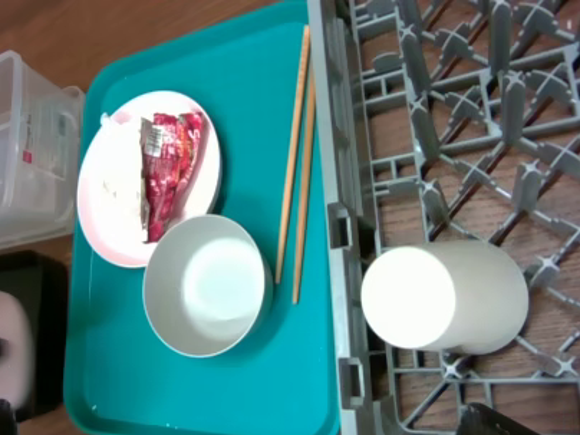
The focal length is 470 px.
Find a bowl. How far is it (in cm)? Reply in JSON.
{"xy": [207, 284], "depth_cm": 43.7}
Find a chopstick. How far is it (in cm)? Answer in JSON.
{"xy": [290, 180], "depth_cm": 41.2}
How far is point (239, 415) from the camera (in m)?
0.407
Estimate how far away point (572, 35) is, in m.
0.318
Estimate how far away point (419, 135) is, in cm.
31.1
